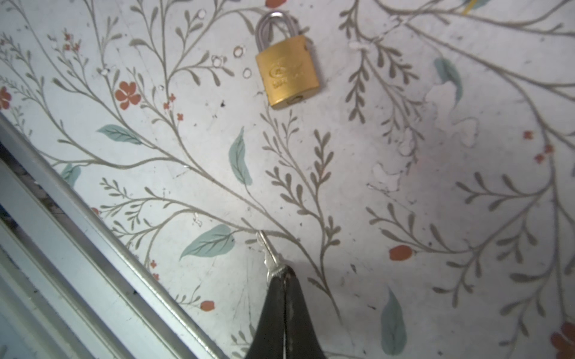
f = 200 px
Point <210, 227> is 0.0 cm above the table.
